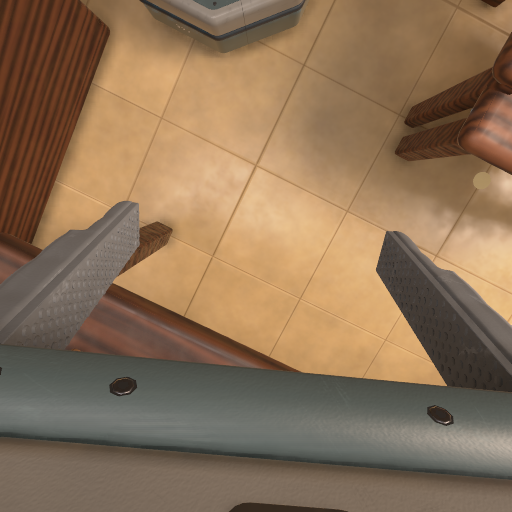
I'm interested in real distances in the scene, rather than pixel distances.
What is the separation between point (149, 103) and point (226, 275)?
59.8 cm

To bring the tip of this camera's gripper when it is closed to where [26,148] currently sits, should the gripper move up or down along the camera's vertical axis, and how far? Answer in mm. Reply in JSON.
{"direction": "up", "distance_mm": 277}

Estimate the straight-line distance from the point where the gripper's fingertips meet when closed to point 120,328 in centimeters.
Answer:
41.2

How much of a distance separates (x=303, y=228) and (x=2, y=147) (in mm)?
857

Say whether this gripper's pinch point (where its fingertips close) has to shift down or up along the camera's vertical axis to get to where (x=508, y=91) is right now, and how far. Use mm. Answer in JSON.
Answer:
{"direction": "up", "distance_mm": 286}

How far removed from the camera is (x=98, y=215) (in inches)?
50.90

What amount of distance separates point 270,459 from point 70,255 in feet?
0.347

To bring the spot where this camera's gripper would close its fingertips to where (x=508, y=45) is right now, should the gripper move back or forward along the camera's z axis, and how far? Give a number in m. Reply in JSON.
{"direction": "forward", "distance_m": 0.451}

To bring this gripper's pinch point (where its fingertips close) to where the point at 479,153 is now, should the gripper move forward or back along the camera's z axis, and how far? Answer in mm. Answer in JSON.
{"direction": "forward", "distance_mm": 544}

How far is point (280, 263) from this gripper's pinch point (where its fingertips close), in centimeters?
109.9

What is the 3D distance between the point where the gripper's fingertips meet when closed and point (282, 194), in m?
1.070

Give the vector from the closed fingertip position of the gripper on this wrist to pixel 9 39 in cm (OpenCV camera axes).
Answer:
(-52.0, -44.5, 61.1)

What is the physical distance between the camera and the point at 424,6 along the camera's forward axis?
1.137 meters

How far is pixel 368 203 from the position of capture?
1254 millimetres

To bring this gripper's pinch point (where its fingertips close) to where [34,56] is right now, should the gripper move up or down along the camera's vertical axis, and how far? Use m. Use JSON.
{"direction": "up", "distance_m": 0.456}

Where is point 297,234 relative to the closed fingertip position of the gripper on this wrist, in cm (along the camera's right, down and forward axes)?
(13.3, -6.1, 107.4)

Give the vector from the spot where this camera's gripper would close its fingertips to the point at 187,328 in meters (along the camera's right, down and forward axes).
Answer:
(-0.101, 0.114, 0.351)

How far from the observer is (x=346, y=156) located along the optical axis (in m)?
1.228

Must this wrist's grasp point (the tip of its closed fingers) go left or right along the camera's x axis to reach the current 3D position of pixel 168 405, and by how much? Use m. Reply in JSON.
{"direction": "left", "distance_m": 0.018}

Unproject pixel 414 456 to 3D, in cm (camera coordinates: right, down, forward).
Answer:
(2.6, 3.3, 6.4)
